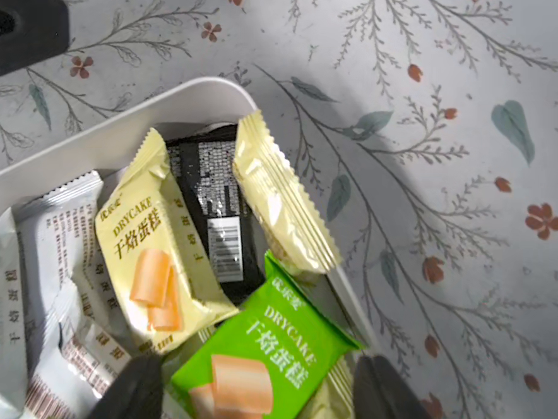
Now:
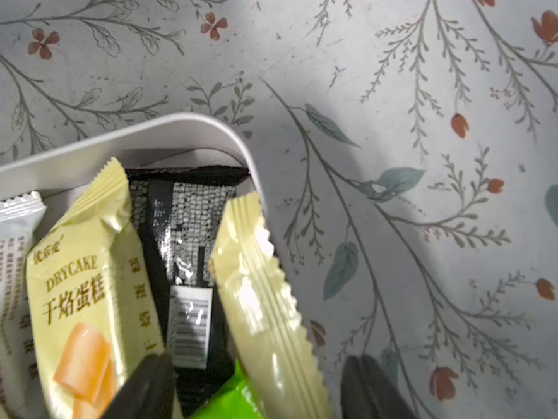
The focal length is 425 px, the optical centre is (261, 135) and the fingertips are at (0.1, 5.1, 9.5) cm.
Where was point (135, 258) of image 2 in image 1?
[178, 199]
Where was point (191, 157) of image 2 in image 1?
[208, 127]
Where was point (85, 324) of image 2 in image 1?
[148, 248]
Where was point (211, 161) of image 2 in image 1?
[224, 124]
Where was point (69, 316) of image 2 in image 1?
[134, 248]
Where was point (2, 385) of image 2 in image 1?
[91, 309]
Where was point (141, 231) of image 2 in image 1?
[179, 182]
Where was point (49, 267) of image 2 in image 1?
[114, 219]
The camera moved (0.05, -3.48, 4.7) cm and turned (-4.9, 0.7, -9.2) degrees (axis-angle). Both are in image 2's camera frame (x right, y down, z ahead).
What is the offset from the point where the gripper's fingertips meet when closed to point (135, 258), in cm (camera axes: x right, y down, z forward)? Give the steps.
Same point in image 1: (178, 199)
Lens distortion: small
With the camera's turn undone = (178, 199) rotated by (4.9, -0.7, 9.2) degrees = (167, 148)
Parallax in y = 148 - 258 = -110 px
Pixels from centre = 148 - 135 = 13 px
Depth = (focal length × move down - pixels from centre × move ahead) / parallax = (425 × (-3.48) - 13 × 4.7) / (-110) = (-1479 - 61.1) / (-110) = -1540.1 / (-110) = 14.0 cm
Right of the camera ≈ -4.2 cm
Down from the camera ≈ 3.8 cm
Offset = (right, down, depth) - fingertips = (-4.2, 3.8, 14.0) - (0.1, 5.1, 9.5) = (-4.3, -1.3, 4.5) cm
Would closing now pinch that exact spot? no
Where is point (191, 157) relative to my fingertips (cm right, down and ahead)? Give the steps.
Same point in image 1: (208, 127)
Lens distortion: small
With the camera's turn undone = (208, 127) rotated by (4.9, -0.7, 9.2) degrees = (207, 82)
Parallax in y = 82 - 157 = -75 px
Pixels from centre = 82 - 135 = -53 px
Depth = (focal length × move down - pixels from centre × move ahead) / parallax = (425 × (-3.48) - (-53) × 4.7) / (-75) = (-1479 - (-249.1)) / (-75) = -1229.9 / (-75) = 16.4 cm
Right of the camera = (x - centre x) × depth / focal length = (191 - 261) × 16.4 / 425 = -2.7 cm
Down from the camera = (y - centre y) × depth / focal length = (157 - 135) × 16.4 / 425 = 0.8 cm
Offset = (right, down, depth) - fingertips = (-2.7, 0.8, 16.4) - (0.1, 5.1, 9.5) = (-2.8, -4.3, 6.9) cm
Would closing now pinch that exact spot? no
